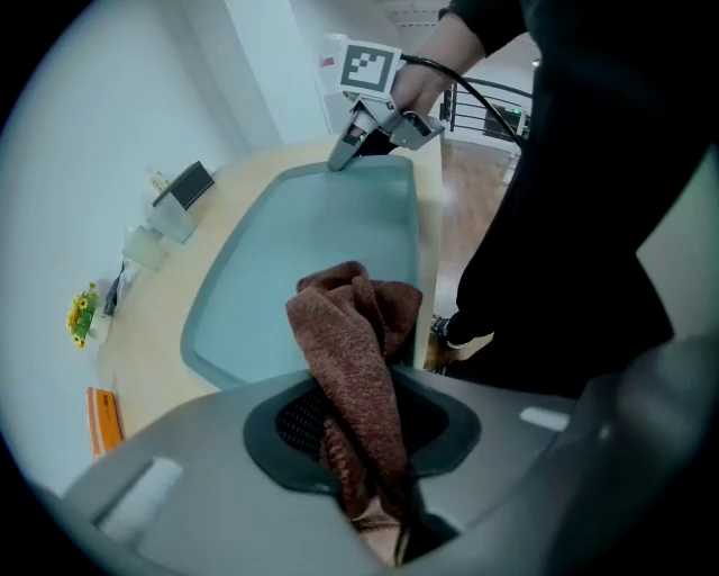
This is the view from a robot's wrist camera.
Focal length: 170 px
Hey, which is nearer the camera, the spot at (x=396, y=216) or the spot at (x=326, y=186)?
the spot at (x=396, y=216)

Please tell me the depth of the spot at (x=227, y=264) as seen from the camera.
194 mm

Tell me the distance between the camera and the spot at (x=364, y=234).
175 mm

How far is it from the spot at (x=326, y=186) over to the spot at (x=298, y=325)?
224 mm

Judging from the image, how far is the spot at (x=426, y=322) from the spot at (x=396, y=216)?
121 mm

